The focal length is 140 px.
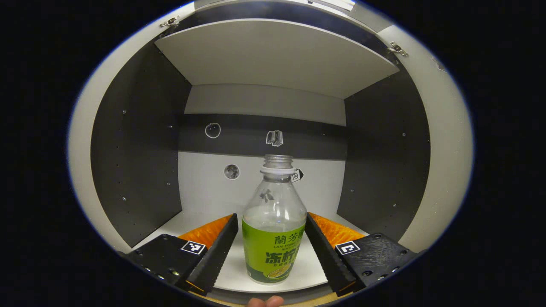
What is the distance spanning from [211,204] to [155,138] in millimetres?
231

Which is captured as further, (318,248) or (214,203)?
(214,203)

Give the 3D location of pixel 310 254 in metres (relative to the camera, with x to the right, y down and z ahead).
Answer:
(0.074, 0.218, 0.187)

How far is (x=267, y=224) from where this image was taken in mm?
89

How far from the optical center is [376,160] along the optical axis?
0.237 meters

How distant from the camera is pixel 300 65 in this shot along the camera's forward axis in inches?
8.92

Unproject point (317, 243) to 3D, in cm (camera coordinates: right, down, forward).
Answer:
(3.9, 8.8, 9.0)

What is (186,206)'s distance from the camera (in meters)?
0.306

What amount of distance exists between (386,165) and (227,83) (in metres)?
0.442

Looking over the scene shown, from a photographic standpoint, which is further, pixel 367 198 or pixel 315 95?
pixel 315 95

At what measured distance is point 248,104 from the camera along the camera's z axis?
1.040 ft

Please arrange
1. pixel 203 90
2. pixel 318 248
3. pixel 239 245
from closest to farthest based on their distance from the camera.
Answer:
pixel 318 248 → pixel 239 245 → pixel 203 90

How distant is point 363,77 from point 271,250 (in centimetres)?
38.9

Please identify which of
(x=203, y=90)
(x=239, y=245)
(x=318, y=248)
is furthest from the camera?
(x=203, y=90)

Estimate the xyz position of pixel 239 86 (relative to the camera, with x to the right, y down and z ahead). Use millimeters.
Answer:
(-85, -204, 311)

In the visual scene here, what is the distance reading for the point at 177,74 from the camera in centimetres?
20.8

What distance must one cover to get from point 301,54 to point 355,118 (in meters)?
0.239

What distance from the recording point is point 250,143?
0.322 meters

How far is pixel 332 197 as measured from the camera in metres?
0.361

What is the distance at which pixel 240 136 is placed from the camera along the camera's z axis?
318 mm

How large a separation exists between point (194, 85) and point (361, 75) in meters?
0.438

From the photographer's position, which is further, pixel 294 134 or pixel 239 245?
pixel 294 134

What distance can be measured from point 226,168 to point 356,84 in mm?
413
